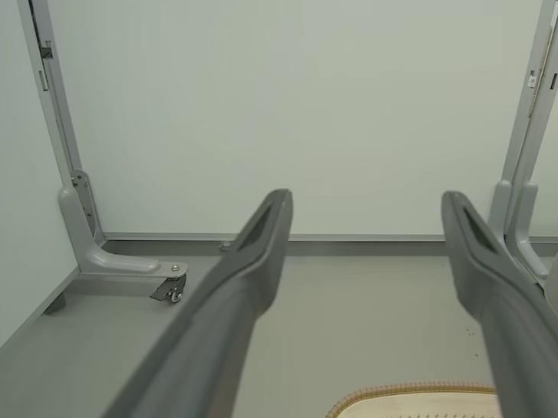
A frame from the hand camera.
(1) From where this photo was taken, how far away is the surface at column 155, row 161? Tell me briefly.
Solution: Estimated at 86.5cm.
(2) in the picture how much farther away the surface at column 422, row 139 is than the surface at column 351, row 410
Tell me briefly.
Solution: 31.1cm more distance.
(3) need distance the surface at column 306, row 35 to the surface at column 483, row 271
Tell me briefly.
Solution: Approximately 72.3cm.
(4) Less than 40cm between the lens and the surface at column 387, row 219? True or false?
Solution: False
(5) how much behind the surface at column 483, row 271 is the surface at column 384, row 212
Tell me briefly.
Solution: Roughly 80.6cm.
